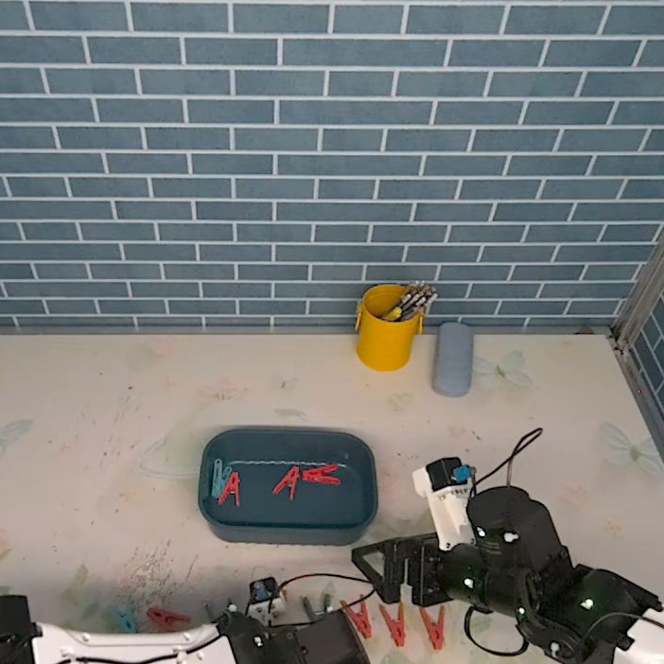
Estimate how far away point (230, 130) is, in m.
0.980
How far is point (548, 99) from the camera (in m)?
0.941
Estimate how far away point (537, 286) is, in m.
1.209
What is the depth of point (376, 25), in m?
0.871
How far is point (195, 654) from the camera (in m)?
0.548
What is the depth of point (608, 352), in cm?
122.2
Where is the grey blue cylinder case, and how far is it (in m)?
(454, 343), 1.191 m
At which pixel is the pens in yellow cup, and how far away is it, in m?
(418, 299), 1.047 m
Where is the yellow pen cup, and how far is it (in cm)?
(385, 346), 116.6 cm
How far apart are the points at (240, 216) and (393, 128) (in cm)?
26.3
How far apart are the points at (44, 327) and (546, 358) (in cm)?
89.3
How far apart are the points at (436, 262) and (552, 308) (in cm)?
25.2
